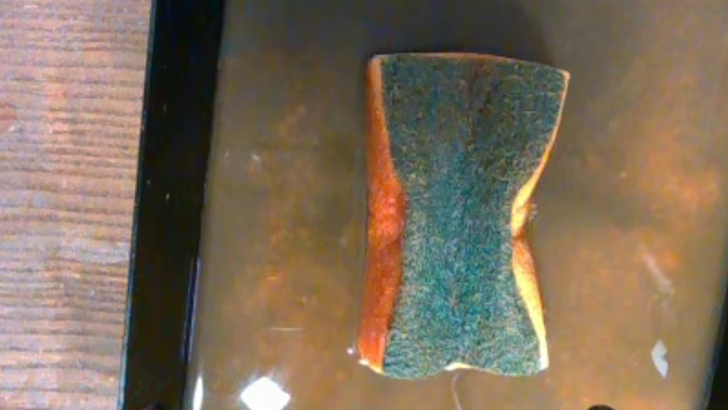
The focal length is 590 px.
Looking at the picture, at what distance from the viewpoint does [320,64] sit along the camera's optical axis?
185 millimetres

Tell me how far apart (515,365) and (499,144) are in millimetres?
61

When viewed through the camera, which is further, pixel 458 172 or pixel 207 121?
pixel 207 121

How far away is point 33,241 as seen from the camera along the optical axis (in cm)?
19.1

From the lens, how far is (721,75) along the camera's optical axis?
0.606ft

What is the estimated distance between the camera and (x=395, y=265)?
163 millimetres

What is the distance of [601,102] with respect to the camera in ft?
0.609

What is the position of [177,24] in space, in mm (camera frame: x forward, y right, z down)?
(155, -48, -46)

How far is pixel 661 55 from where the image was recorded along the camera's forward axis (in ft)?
0.605

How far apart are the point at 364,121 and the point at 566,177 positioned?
67mm

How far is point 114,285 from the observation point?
0.192m

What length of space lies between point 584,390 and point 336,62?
135mm

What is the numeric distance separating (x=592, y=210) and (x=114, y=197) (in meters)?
0.153

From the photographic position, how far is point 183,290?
18.1 cm

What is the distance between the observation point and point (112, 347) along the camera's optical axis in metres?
0.194

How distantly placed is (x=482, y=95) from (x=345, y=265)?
7.0 cm

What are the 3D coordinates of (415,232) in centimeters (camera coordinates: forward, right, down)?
(15.8, 1.4, 0.7)

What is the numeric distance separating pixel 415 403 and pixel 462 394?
16 millimetres

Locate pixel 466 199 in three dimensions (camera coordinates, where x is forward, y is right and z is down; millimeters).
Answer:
(157, 27, -1)

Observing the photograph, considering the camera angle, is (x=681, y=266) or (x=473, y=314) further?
(x=681, y=266)

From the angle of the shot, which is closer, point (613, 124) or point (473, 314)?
point (473, 314)
